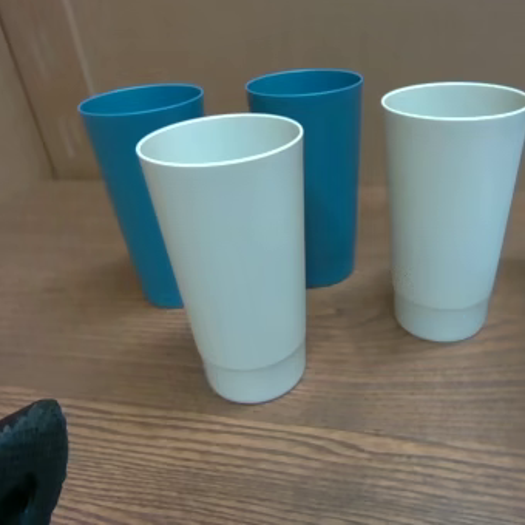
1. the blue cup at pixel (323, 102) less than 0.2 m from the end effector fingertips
no
